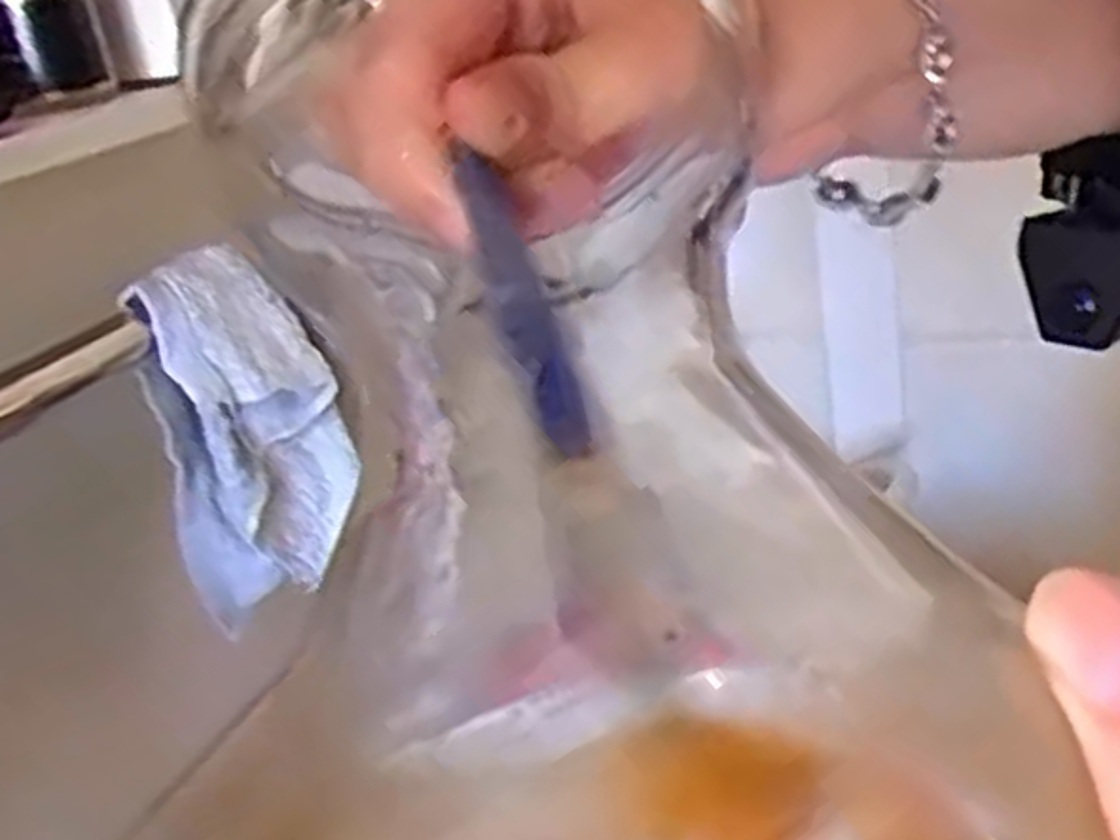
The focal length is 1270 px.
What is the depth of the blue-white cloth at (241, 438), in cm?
49.4
